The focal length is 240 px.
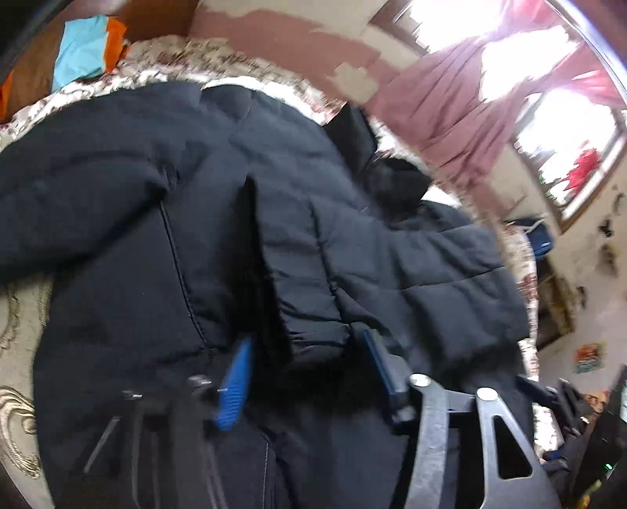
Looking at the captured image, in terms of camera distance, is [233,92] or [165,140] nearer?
[165,140]

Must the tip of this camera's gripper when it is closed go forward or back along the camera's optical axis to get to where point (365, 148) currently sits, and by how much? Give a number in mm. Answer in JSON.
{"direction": "forward", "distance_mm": 162}

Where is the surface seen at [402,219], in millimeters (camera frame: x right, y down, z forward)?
(145, -83, 352)

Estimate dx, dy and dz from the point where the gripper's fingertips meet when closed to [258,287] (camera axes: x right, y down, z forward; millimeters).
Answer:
(-26, -27, -8)

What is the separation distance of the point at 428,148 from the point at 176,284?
1175 millimetres

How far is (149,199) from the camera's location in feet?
0.303

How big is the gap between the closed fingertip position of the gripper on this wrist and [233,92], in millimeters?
229

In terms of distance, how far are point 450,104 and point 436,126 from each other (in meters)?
0.136

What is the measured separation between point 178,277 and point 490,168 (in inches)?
52.45

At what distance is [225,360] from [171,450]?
0.145 feet

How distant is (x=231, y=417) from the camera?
2.54 inches

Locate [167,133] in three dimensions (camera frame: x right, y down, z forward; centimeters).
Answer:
(-8.7, -8.5, 11.1)

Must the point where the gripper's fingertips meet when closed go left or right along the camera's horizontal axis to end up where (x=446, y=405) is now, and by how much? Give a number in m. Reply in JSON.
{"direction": "right", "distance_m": 0.045}

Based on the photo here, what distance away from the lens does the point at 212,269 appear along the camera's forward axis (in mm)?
110

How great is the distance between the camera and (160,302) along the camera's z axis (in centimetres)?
8.8

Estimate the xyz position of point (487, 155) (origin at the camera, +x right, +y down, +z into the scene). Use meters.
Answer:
(0.850, -0.561, 0.819)

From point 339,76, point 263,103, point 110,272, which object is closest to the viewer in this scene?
point 110,272

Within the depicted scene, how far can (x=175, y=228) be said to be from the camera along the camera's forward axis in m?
0.100

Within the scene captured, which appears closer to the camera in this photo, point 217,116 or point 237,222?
point 237,222

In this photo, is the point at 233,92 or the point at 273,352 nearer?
the point at 273,352

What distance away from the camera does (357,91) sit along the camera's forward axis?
848 millimetres

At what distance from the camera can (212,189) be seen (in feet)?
0.398

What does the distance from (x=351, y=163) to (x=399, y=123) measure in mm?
856

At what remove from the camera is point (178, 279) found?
0.314 feet

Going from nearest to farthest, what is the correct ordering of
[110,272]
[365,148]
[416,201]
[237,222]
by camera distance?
[110,272]
[237,222]
[365,148]
[416,201]

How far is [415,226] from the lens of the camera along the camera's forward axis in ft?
1.129
